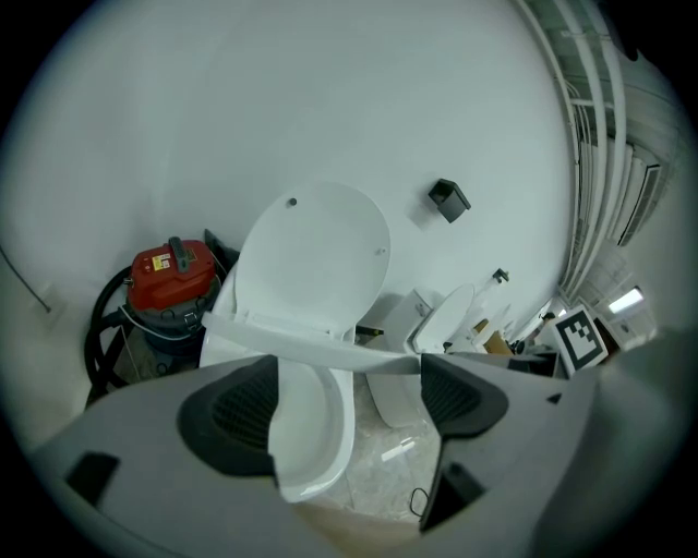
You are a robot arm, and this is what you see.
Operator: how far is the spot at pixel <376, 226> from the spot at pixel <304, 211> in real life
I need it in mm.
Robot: They're about 176 millimetres apart.
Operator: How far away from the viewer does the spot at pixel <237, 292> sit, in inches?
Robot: 13.9 inches or so.
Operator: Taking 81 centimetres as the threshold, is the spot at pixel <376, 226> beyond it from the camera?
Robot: no
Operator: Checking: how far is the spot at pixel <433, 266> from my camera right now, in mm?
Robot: Approximately 958 millimetres.
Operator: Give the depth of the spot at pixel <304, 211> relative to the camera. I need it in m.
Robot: That's 0.335 metres.
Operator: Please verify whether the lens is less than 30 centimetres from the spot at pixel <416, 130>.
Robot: no
